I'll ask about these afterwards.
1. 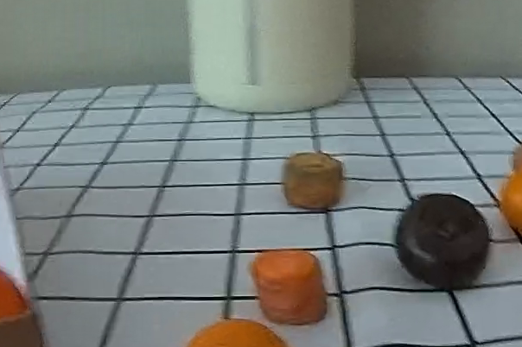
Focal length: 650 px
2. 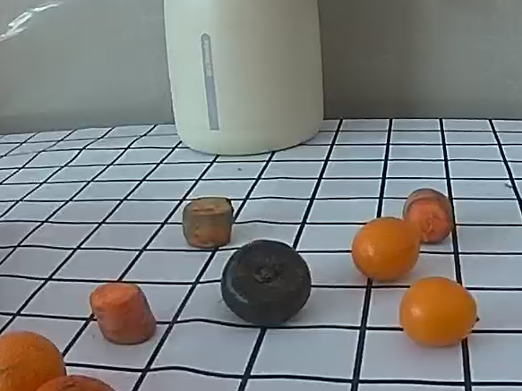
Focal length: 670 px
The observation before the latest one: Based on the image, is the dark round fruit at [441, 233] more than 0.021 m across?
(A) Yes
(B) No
(A)
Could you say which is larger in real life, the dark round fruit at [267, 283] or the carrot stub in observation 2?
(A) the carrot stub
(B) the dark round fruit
(B)
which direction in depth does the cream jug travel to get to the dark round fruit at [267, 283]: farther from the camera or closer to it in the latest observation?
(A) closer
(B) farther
(A)
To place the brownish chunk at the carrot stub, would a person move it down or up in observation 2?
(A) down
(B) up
(A)
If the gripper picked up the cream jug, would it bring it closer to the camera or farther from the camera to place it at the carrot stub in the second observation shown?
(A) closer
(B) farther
(A)
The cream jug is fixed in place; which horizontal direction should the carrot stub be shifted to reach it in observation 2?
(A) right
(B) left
(A)
